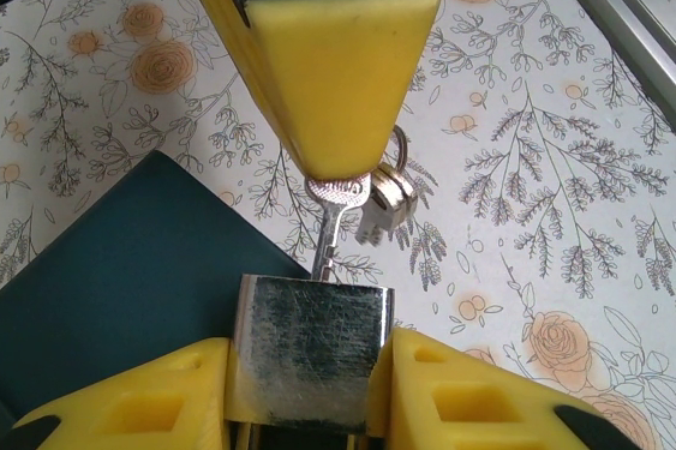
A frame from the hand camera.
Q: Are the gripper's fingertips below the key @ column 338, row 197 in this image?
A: Yes.
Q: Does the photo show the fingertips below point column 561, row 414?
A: No.
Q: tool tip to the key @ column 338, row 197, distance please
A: I estimate 1.3 inches.
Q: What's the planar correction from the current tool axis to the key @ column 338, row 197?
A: It's 0.3 inches right and 1.1 inches up in the gripper's frame.
